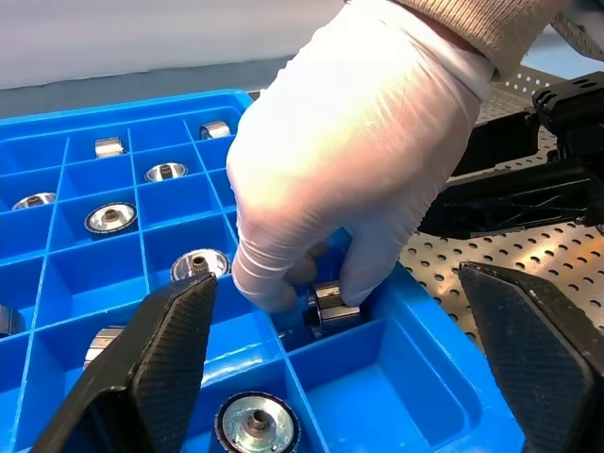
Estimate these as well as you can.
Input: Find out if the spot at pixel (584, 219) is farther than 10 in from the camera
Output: no
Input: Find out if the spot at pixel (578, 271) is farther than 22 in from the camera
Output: no
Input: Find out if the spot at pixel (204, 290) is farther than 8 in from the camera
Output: no
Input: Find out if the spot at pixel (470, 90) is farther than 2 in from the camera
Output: yes
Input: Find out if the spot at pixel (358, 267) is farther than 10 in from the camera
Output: no
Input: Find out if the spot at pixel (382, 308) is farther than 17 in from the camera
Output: no
